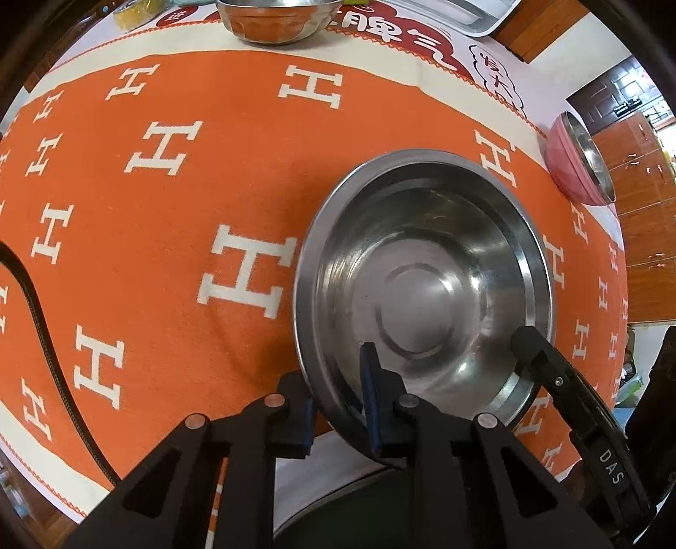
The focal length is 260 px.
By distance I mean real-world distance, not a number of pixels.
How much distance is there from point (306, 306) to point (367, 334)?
0.06 m

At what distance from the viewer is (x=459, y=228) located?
0.466ft

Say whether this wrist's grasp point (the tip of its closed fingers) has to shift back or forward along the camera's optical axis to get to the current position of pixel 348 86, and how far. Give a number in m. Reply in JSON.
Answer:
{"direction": "forward", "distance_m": 0.030}

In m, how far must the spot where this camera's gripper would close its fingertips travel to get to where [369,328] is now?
0.02

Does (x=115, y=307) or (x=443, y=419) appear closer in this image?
(x=443, y=419)

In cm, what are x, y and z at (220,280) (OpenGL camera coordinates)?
(-6.2, 0.3, -12.9)

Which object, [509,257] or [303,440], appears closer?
[303,440]

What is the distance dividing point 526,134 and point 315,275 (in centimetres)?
32.4

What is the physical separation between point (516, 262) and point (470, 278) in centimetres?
3.3

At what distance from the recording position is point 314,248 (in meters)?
0.09

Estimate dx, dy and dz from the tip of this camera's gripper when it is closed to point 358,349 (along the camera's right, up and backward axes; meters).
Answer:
(0.012, 0.001, -0.007)

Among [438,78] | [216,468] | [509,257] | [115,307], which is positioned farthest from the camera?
[438,78]

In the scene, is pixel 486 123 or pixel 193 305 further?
pixel 486 123

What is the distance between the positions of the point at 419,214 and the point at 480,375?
102 millimetres

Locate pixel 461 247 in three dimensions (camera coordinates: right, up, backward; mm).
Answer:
(78, 24, -149)

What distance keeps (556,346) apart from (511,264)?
0.14 metres

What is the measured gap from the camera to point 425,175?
11.5cm

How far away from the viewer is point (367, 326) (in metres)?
0.14

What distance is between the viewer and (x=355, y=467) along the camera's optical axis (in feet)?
0.38

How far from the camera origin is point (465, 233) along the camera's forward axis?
0.469ft

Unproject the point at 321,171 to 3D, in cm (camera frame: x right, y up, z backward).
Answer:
(-0.9, 7.0, -14.7)

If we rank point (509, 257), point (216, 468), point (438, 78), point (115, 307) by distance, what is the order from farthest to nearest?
1. point (438, 78)
2. point (509, 257)
3. point (115, 307)
4. point (216, 468)

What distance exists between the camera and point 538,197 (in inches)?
7.78

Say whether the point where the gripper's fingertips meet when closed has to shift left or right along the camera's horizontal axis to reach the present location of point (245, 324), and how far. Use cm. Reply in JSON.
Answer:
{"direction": "left", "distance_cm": 4.7}

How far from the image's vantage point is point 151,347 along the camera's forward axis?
11.6 centimetres

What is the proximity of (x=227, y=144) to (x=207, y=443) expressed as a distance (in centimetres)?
15.9

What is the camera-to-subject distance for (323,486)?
0.355ft
